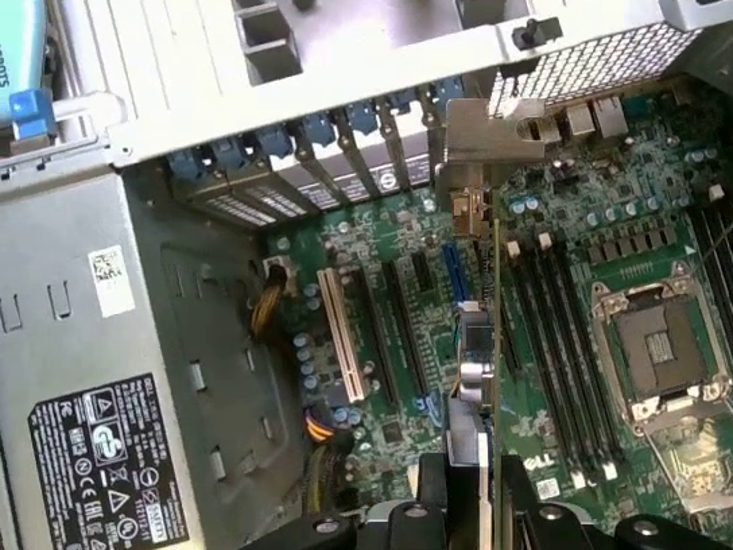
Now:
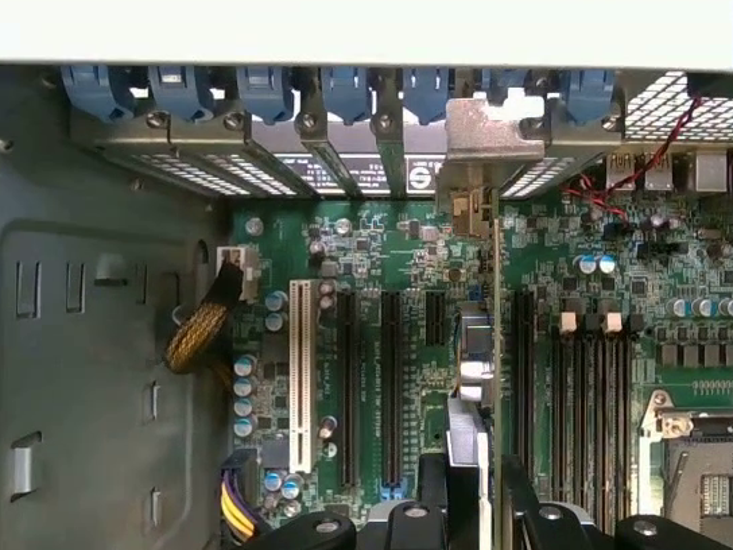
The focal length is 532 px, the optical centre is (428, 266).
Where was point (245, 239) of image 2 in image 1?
[279, 253]
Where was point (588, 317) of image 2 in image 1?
[526, 241]
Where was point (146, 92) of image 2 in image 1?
[209, 161]
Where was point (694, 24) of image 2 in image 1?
[477, 46]
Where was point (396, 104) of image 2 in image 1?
[348, 129]
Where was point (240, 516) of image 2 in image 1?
[325, 432]
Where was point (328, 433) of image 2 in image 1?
[369, 370]
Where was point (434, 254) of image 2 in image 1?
[411, 229]
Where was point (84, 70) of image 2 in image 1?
[179, 155]
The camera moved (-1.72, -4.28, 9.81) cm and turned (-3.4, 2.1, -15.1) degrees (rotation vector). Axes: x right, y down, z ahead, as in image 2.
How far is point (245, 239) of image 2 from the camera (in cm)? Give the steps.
Same point in image 1: (279, 253)
Lens distortion: small
Corrected for the turn = (279, 253) rotated by (3.4, -2.1, 15.1) degrees = (270, 180)
Disparity in y = 180 - 239 = -59 px
Pixels from centre = 180 - 266 = -86 px
Depth = (focal length * move down - pixels from centre * move ahead) / disparity = (532 * (-4.28) - (-86) * 9.81) / (-59) = (-2276.96 - (-843.66)) / (-59) = -1433.3 / (-59) = 24.3 cm
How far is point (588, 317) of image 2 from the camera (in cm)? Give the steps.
Same point in image 1: (526, 241)
Lens distortion: small
Corrected for the turn = (526, 241) rotated by (3.4, -2.1, 15.1) degrees = (514, 234)
Disparity in y = 234 - 317 = -83 px
Pixels from centre = 234 - 266 = -32 px
Depth = (focal length * move down - pixels from centre * move ahead) / disparity = (532 * (-4.28) - (-32) * 9.81) / (-83) = (-2276.96 - (-313.92)) / (-83) = -1963.04 / (-83) = 23.7 cm
